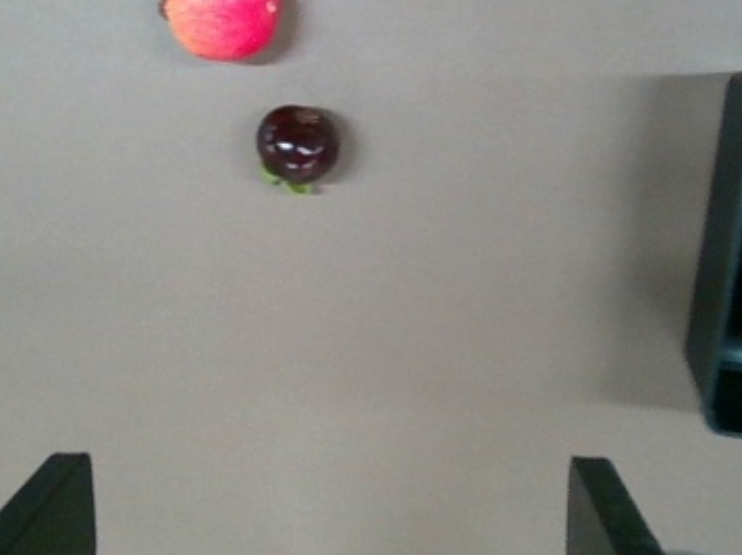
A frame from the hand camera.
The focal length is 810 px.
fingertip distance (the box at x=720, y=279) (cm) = 42.8
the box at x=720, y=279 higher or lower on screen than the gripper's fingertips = higher
